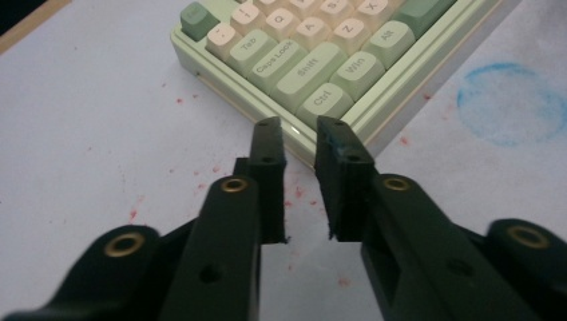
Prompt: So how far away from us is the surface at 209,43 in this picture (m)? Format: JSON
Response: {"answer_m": 0.165}

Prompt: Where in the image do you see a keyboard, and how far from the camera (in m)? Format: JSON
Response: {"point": [314, 60], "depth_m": 0.144}

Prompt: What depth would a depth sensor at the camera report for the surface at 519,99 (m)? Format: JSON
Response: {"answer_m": 0.140}

